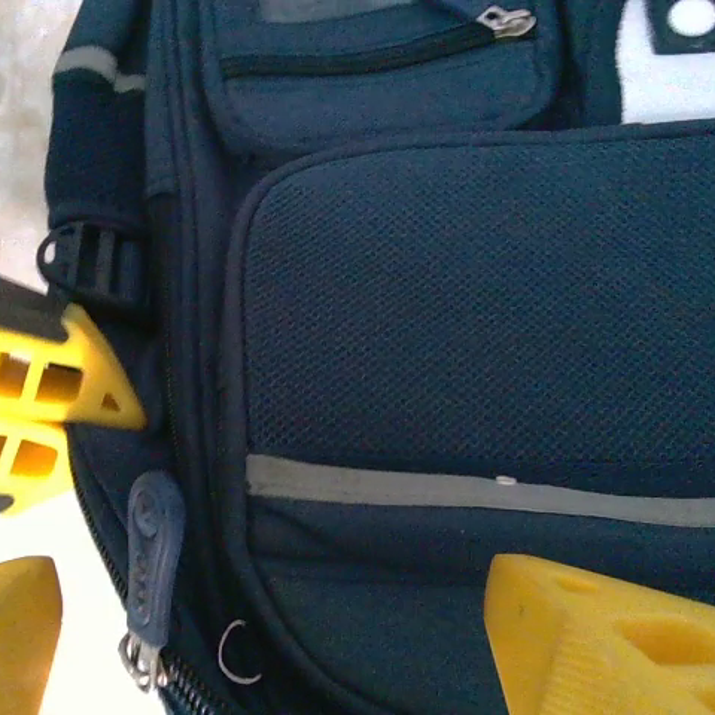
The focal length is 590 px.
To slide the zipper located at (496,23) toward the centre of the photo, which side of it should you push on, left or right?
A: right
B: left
A
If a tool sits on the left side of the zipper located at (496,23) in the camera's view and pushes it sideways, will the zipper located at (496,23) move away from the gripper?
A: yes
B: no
A
